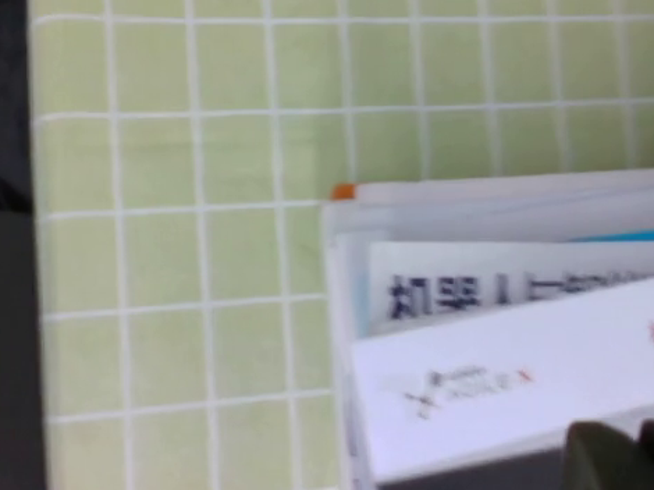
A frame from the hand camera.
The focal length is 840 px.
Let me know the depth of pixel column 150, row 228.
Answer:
Roughly 418 mm.
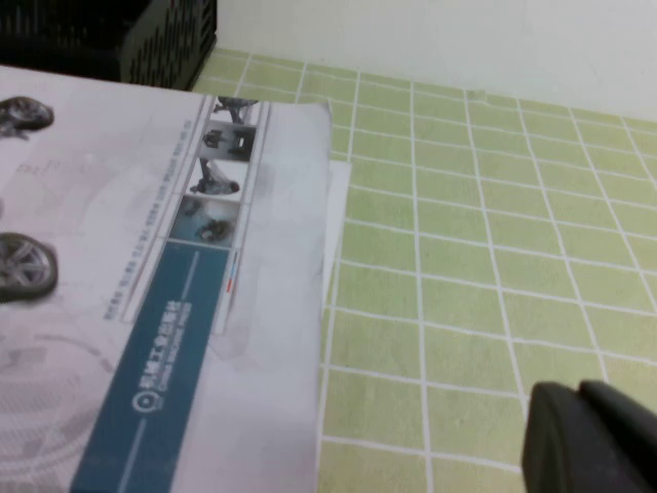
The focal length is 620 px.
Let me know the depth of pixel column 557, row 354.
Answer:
Roughly 285 mm.
